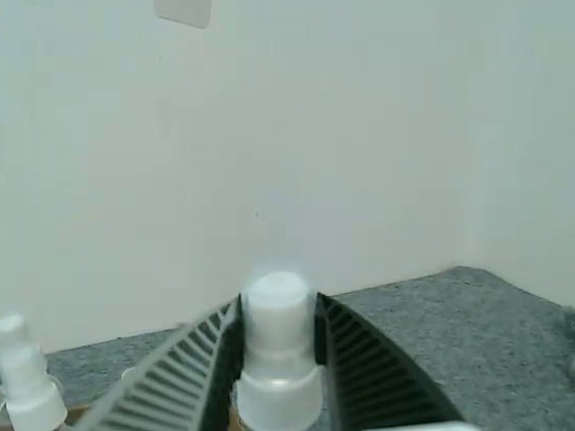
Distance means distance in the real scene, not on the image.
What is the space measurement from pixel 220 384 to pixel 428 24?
68.7 centimetres

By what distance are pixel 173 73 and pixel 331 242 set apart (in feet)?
1.088

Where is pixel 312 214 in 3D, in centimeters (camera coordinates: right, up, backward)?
(3.7, 0.1, -68.4)

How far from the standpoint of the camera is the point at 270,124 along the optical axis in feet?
2.007

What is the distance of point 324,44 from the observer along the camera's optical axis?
2.005 feet

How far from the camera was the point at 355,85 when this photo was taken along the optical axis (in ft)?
2.130

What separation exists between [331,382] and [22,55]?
50.6cm

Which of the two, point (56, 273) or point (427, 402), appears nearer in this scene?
point (427, 402)

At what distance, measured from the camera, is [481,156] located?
795 millimetres

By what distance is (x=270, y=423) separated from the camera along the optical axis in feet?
0.426

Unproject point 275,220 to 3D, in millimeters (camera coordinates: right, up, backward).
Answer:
(-17, -7, -657)

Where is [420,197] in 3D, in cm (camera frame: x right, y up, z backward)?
(22.1, 3.0, -76.7)

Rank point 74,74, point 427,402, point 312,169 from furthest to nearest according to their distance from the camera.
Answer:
point 312,169
point 74,74
point 427,402

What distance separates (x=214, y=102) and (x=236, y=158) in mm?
75

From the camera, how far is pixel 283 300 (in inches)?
4.84

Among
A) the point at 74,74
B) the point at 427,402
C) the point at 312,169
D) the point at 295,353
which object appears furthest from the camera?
the point at 312,169

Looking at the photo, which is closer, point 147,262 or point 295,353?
point 295,353

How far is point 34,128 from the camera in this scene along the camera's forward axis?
49.8 cm

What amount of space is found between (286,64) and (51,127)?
0.284 m

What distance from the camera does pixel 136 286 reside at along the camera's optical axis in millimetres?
594

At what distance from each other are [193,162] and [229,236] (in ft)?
0.372

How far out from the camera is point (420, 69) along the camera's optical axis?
69.0 centimetres
